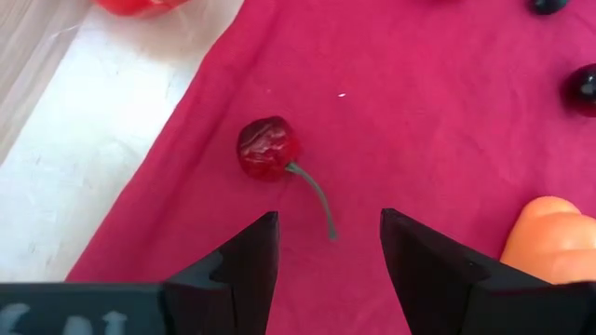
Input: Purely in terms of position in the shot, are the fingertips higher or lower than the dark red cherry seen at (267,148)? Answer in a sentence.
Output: The fingertips are lower in the shot.
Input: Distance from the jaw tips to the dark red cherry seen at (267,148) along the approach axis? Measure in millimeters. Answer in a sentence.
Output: In the pointing direction, the distance still to close between the jaws and the dark red cherry seen at (267,148) is 9 mm.
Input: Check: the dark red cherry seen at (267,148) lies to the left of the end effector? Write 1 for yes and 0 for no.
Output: 1
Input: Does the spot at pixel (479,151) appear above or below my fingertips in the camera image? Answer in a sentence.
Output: In the camera image, the spot at pixel (479,151) is above the fingertips.
